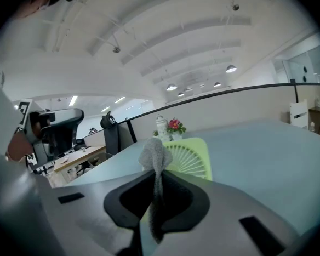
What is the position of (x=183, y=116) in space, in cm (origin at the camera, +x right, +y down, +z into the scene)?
(18.5, -8.7, 63.8)

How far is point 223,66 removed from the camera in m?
3.583

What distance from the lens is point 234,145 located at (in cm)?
26.8

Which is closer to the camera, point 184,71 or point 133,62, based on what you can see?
point 133,62

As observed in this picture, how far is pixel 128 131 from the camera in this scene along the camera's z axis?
2.936ft

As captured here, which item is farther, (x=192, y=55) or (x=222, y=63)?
(x=222, y=63)

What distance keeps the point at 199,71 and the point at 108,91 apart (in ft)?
17.365

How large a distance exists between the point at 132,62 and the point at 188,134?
13.223 feet

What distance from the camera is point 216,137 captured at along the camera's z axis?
394 mm

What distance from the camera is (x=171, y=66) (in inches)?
151.26

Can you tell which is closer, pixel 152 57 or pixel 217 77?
pixel 152 57

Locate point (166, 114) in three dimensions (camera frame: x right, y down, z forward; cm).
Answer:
(5.8, -11.6, 68.8)

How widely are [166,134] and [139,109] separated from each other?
205.64 inches

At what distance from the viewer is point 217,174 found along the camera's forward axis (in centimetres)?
17.7

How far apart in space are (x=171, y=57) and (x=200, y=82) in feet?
9.455

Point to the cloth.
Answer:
[153,152]

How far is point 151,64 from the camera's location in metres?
3.557

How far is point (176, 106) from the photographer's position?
642mm

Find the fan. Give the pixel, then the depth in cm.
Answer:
(191, 155), 13.8 cm
